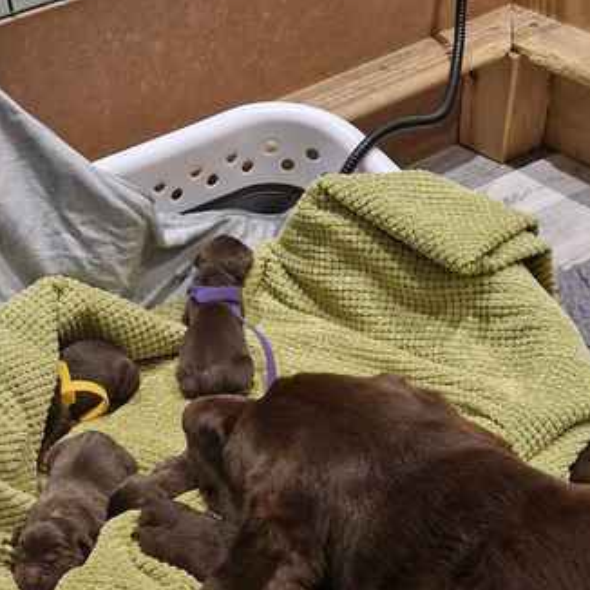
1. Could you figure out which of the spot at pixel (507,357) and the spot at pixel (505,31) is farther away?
The spot at pixel (505,31).
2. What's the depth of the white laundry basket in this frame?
Roughly 1.78 m.
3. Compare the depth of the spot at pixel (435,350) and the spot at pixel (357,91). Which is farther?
The spot at pixel (357,91).
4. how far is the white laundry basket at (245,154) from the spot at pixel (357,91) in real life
Roughly 0.19 m.
